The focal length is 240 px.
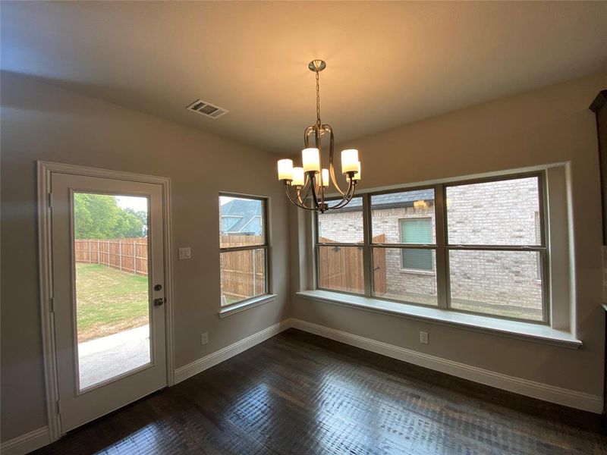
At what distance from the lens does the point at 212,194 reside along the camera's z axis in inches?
114

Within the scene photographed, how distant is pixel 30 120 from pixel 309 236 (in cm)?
314

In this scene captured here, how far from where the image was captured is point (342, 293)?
3.64 m

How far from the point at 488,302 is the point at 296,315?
2522 millimetres

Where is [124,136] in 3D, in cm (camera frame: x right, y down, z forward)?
(-165, -84, 225)

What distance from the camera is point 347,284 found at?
3619 mm

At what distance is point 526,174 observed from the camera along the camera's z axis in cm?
241

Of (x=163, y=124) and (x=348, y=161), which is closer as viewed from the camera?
(x=348, y=161)

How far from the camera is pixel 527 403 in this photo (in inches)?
83.2

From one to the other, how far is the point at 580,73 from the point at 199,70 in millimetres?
2953

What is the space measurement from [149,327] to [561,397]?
375cm

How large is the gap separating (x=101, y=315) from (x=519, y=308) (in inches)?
154

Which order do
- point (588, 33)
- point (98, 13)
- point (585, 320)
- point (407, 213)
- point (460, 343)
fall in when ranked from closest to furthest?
1. point (98, 13)
2. point (588, 33)
3. point (585, 320)
4. point (460, 343)
5. point (407, 213)

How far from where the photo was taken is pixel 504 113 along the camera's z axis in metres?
2.30

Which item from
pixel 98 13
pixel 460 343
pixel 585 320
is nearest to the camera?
pixel 98 13

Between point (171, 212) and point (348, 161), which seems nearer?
point (348, 161)

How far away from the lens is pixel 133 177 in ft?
7.48

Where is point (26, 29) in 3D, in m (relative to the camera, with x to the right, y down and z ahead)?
(-1.55, -1.11, 1.36)

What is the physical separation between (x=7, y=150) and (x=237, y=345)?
109 inches

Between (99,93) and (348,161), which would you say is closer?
(348,161)

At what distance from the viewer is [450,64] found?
5.85 ft

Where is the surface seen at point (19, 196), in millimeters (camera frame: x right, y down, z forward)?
(-2025, -219, 1737)

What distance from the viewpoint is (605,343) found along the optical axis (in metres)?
1.89
